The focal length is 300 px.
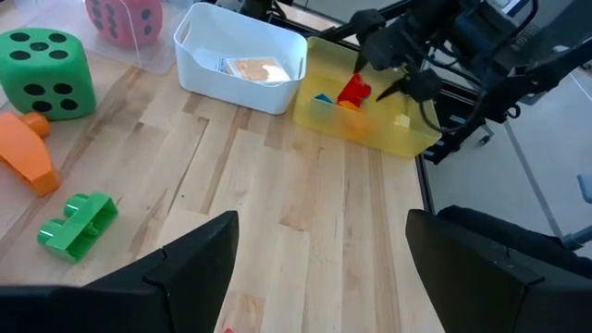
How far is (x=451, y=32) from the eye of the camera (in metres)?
0.426

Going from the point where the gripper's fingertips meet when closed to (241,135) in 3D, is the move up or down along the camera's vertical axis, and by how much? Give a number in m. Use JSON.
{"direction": "up", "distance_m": 0.070}

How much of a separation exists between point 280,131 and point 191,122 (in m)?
0.137

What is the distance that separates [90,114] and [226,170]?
194mm

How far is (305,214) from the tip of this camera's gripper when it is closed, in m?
0.301

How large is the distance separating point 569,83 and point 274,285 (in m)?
4.823

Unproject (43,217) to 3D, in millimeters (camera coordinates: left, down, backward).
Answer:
(263, 50, -306)

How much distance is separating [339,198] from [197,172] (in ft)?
0.666

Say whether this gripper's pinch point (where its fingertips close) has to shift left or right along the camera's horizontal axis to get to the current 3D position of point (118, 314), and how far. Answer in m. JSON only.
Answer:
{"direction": "left", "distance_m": 0.038}

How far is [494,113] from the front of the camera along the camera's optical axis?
0.733 m

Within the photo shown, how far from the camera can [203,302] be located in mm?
77

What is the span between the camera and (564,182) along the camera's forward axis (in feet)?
7.683

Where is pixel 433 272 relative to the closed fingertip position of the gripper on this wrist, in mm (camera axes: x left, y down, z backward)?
(-30, 12, 20)

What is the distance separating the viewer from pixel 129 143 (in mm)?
386

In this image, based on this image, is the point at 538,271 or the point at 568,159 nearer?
the point at 538,271

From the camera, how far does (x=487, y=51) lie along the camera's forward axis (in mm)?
405

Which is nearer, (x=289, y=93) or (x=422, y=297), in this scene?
(x=422, y=297)

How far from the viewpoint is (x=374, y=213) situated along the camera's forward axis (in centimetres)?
44.4

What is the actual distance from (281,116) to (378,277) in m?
0.292

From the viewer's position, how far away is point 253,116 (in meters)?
0.486

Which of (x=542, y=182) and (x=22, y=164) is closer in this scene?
(x=22, y=164)

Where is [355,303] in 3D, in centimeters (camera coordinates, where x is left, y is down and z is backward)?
(-6.8, 16.0, -35.4)

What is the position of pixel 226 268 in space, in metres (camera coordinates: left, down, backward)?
(0.022, 0.031, -0.093)

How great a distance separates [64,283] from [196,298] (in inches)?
11.57

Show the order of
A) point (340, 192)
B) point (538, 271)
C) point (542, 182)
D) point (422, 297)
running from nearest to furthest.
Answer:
point (538, 271) < point (422, 297) < point (340, 192) < point (542, 182)

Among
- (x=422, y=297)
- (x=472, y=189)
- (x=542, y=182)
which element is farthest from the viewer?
(x=542, y=182)

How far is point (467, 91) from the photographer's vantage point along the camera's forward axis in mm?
747
